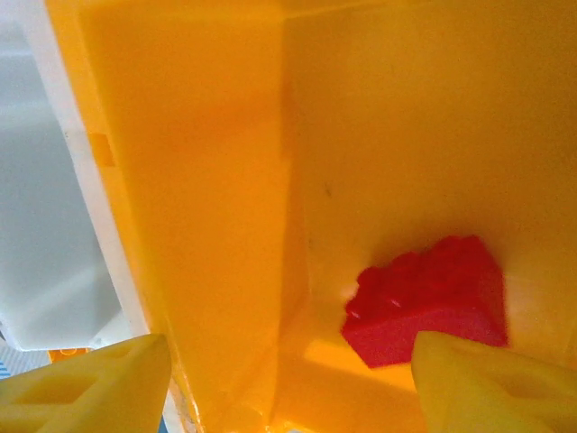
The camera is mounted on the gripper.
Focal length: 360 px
The red studded brick at 424,302 is where the yellow-orange rectangular plastic bin at 208,180 has to end up. Which way does it move, left or right?
Right

For moving the yellow-orange rectangular plastic bin at 208,180 to the red studded brick at 424,302, state the direction in the image: up or down.
Down

